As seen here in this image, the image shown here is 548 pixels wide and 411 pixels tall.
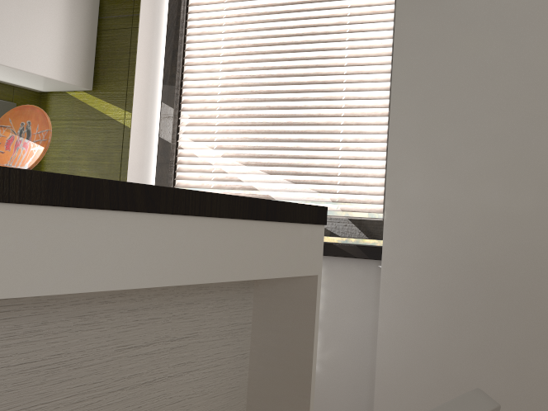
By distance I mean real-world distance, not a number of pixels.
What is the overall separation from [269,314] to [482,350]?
74 centimetres

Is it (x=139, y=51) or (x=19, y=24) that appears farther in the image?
(x=139, y=51)

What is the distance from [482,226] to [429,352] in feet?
1.51

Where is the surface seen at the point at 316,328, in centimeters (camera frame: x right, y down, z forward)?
(12, 35, 208)

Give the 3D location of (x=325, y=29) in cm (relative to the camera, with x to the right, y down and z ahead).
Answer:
(91, -311, 1278)

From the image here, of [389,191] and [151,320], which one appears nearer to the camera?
[151,320]

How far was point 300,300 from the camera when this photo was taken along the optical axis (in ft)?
6.88

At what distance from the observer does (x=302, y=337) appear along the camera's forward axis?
6.85 ft

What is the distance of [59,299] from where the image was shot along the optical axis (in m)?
1.49

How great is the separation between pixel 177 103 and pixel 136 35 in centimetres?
35

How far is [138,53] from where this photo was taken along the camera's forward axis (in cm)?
328

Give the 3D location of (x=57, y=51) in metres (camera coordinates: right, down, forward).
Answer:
(-0.93, -0.66, 3.16)

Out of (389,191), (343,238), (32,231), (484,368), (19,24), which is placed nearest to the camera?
(32,231)

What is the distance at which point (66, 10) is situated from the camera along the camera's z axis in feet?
10.5

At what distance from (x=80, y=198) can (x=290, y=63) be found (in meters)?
11.6

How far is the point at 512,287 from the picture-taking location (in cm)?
234

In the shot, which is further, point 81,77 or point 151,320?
point 81,77

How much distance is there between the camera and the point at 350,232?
9.53 feet

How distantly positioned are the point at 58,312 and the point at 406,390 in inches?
54.9

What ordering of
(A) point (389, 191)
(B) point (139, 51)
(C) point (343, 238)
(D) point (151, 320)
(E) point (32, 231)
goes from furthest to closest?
(C) point (343, 238) > (B) point (139, 51) > (A) point (389, 191) > (D) point (151, 320) > (E) point (32, 231)

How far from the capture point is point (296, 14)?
12581 millimetres

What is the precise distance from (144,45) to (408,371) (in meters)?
1.85

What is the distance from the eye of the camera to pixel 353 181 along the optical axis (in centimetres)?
296
